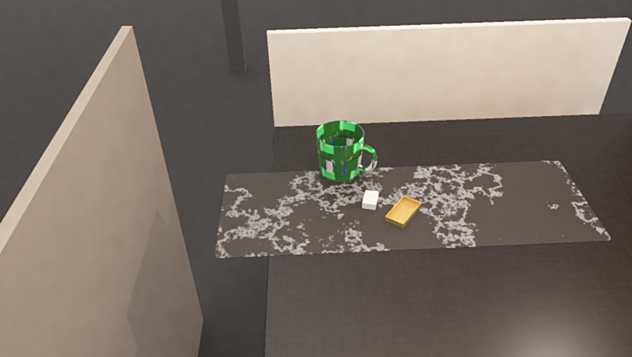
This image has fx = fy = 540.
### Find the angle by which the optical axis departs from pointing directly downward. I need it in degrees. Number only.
52

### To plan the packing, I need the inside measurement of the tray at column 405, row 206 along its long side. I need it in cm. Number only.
6.8

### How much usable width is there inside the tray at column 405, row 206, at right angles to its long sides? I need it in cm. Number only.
3.3

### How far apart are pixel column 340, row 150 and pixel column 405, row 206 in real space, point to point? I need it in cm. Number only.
16.0

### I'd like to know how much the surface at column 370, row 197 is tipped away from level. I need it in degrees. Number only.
0

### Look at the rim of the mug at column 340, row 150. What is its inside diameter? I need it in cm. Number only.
8.9

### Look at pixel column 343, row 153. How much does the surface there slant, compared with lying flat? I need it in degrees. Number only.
87

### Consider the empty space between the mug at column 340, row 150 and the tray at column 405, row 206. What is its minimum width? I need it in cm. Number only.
8.0

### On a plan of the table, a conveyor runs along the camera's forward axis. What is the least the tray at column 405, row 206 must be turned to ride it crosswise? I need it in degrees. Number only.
55

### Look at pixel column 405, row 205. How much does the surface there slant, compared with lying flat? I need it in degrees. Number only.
1

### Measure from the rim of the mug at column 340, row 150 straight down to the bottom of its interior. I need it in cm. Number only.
8.3

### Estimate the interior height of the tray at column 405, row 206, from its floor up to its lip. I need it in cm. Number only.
0.8

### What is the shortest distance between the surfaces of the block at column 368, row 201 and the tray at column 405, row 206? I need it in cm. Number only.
2.9

